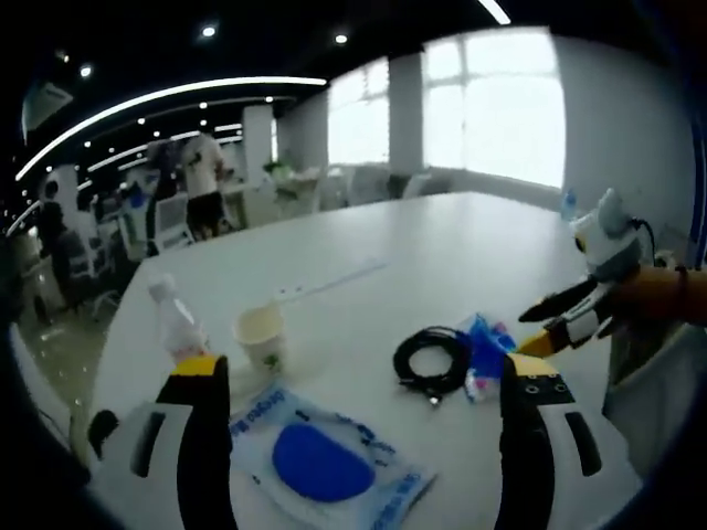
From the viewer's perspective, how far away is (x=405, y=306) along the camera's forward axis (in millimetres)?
424

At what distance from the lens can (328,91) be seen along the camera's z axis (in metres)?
3.769

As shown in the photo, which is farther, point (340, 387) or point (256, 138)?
point (256, 138)

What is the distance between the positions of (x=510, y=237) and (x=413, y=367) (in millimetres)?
721

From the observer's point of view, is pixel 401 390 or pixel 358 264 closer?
pixel 401 390

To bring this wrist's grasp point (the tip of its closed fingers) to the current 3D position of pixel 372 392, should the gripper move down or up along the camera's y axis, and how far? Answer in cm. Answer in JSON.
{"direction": "down", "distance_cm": 11.6}

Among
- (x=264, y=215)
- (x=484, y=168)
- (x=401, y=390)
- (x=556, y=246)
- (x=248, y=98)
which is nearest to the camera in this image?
(x=401, y=390)

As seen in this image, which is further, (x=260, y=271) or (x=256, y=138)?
(x=256, y=138)

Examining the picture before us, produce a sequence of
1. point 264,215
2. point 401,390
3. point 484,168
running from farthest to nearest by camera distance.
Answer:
point 264,215, point 484,168, point 401,390

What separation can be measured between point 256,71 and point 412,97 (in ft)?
9.193

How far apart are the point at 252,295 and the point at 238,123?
615.8 centimetres

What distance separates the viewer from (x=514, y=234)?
0.814 m

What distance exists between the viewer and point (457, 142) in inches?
90.32

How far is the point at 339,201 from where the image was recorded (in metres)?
2.741

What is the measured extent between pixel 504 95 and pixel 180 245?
358.7 centimetres

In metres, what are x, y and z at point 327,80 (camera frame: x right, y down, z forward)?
(-0.697, -3.453, 3.548)

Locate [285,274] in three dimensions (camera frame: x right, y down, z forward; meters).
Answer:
(-0.188, 0.038, 0.546)

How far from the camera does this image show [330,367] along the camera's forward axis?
29.7 cm

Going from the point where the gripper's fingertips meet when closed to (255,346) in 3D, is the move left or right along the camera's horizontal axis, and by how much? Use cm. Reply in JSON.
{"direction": "left", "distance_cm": 12.0}

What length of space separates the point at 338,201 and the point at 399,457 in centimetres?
274.0

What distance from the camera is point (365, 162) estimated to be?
359.5 cm

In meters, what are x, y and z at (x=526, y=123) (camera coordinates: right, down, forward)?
(1.578, -1.312, 1.581)

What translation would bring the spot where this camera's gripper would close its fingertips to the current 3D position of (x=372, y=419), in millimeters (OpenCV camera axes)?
(13, 133, 98)

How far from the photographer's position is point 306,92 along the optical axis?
14.201ft

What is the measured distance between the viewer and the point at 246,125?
4290 mm

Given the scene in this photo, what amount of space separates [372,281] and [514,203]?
5.075 ft

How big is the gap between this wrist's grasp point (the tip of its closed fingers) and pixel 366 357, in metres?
0.210
